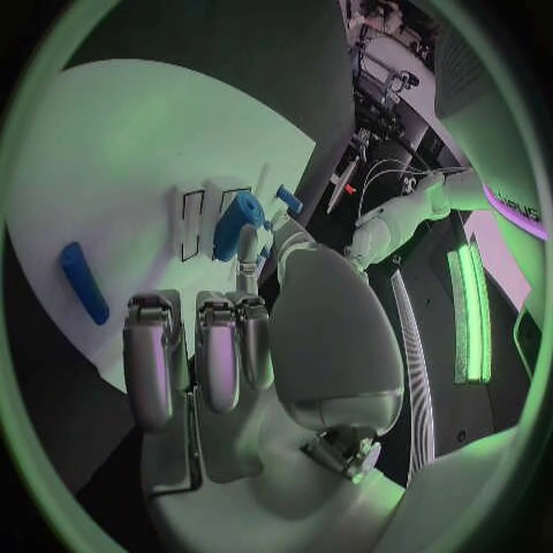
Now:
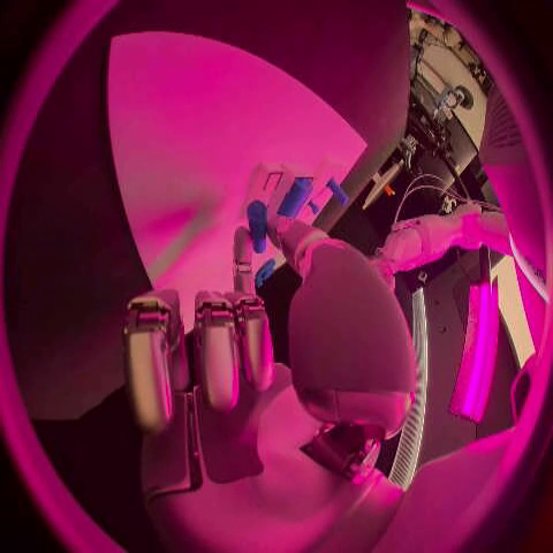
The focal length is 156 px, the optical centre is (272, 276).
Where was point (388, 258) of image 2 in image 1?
[357, 255]
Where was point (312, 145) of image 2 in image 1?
[245, 153]
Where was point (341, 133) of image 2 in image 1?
[280, 132]
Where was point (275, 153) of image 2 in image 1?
[196, 172]
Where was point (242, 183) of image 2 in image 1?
[161, 219]
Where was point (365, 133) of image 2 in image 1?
[311, 129]
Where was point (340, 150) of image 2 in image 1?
[284, 153]
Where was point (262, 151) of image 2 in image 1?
[175, 174]
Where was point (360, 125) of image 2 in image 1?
[302, 121]
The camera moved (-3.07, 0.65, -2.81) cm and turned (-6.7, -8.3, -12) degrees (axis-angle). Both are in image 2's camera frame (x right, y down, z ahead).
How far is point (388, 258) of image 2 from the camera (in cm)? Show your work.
Match in image 1: (357, 255)
Lens distortion: too large to triangulate
Estimated depth ~ 35.4 cm
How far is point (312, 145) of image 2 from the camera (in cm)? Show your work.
Match in image 1: (245, 153)
Lens distortion: too large to triangulate
Estimated depth ~ 14.7 cm
